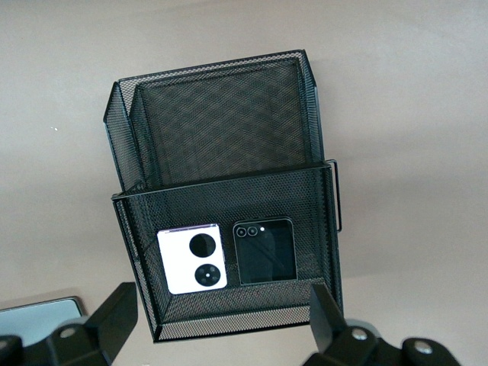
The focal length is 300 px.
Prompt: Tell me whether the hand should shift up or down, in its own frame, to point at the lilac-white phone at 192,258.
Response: Move the gripper down.

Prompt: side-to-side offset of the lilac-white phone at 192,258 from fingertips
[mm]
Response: Something like 52 mm to the left.

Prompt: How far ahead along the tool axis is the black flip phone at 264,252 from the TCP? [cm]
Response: Approx. 18.6 cm.

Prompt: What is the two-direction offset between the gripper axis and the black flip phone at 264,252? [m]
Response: It's 0.035 m to the right and 0.044 m down in the gripper's frame.

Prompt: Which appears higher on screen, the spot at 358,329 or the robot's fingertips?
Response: In the picture, the robot's fingertips appear higher than the spot at 358,329.

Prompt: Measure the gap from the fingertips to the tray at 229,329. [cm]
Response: Approximately 25.0 cm.

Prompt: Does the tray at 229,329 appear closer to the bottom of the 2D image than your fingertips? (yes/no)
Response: Yes.

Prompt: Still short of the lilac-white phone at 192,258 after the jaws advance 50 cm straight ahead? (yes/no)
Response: No

